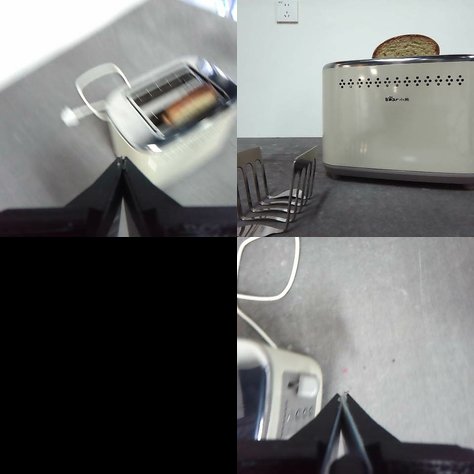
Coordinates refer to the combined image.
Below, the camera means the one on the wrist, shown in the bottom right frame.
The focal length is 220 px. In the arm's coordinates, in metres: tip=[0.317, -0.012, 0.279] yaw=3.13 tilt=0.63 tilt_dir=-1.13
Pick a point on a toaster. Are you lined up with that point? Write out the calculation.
Toaster: at (252, 390)
Spot straight below the gripper: (390, 398)
Offset right in the picture ≈ -0.134 m
Offset up in the picture ≈ 0.006 m
Picture right, in the arm's axes = (cos(yaw), sin(yaw)) = (cos(3.13), sin(3.13)) = (-1.000, 0.012)
Picture up, in the arm's axes = (-sin(yaw), cos(yaw)) = (-0.012, -1.000)
Move = offset right × picture right + offset up × picture up = -0.134 × (-1.000, 0.012) + 0.006 × (-0.012, -1.000) = (0.134, -0.008) m
Goal = tip + move = (0.317, -0.012) + (0.134, -0.008) = (0.451, -0.020) m
Distance to move = √(0.134² + (-0.008)²) = 0.134 m
Lined up (within 0.02 m)? 0.134 ≥ 0.02, so no
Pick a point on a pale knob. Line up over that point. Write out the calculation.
Pale knob: at (306, 386)
Spot straight below the gripper: (390, 398)
Offset right in the picture ≈ -0.100 m
Offset up in the picture ≈ 0.016 m
Picture right, in the arm's axes = (cos(yaw), sin(yaw)) = (cos(3.13), sin(3.13)) = (-1.000, 0.012)
Picture up, in the arm's axes = (-sin(yaw), cos(yaw)) = (-0.012, -1.000)
Move = offset right × picture right + offset up × picture up = -0.100 × (-1.000, 0.012) + 0.016 × (-0.012, -1.000) = (0.100, -0.017) m
Goal = tip + move = (0.317, -0.012) + (0.100, -0.017) = (0.417, -0.029) m
Distance to move = √(0.100² + (-0.017)²) = 0.101 m
Lined up to begin with (within 0.02 m)? 0.101 ≥ 0.02, so no
